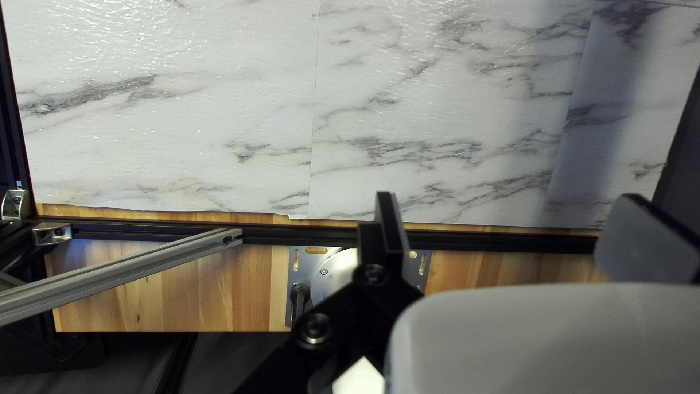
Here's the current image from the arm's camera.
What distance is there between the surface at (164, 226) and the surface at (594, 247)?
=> ~56.8 cm
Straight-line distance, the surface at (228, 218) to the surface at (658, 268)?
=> Estimated: 42.5 cm.
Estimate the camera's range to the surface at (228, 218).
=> It's roughly 47.2 cm from the lens.
